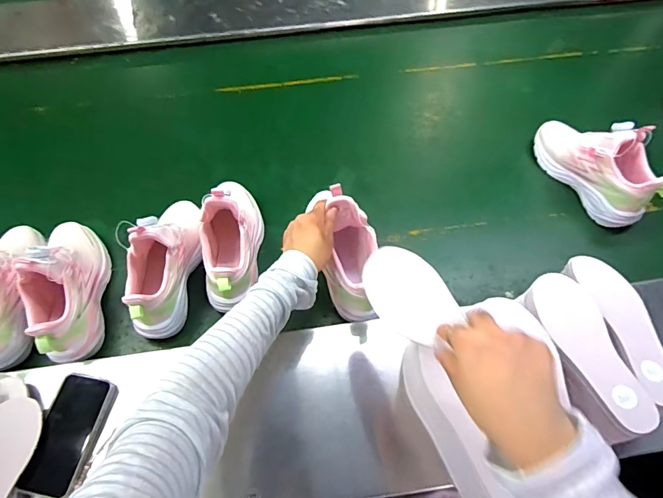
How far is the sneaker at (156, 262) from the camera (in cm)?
61.6
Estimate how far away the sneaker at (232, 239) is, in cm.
64.2
